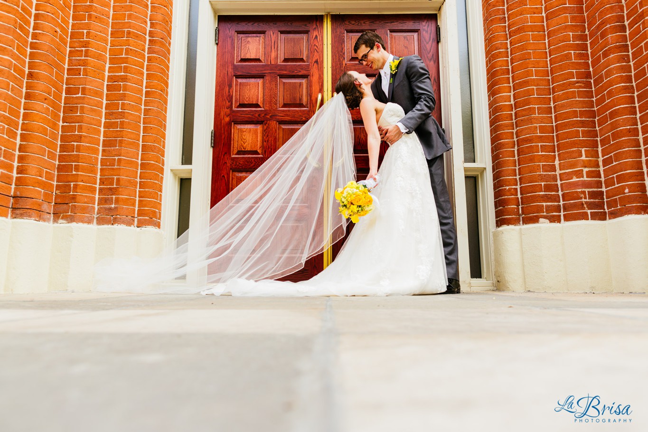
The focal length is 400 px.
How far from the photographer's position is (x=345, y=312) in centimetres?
118

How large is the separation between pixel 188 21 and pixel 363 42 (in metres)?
1.80

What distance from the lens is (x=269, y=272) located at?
9.37 feet

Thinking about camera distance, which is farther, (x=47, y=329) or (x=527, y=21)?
(x=527, y=21)

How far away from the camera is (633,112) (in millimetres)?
2885

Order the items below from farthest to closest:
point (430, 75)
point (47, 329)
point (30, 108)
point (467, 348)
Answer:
1. point (430, 75)
2. point (30, 108)
3. point (47, 329)
4. point (467, 348)

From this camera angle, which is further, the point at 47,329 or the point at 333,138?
the point at 333,138

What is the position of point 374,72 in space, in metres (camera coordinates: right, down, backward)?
(0.46, -1.32, -3.71)

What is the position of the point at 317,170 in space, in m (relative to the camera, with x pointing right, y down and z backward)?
(-0.05, -0.36, -3.16)

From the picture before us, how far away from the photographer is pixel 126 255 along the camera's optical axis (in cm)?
318

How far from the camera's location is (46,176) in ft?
9.97

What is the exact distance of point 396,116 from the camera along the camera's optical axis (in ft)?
10.4

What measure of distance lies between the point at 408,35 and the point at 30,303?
11.9 feet

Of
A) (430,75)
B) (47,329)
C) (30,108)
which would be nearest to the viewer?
(47,329)

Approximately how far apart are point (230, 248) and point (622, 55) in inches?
125

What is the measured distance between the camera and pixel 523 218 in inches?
126

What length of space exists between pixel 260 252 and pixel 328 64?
196cm

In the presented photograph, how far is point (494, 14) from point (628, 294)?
8.05ft

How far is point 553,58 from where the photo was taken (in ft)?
10.6

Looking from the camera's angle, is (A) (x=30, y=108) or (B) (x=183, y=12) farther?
(B) (x=183, y=12)

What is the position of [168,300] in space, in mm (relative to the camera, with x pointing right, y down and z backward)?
(-739, 400, -1918)

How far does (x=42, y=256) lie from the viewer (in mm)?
2959

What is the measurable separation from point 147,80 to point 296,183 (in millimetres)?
1637
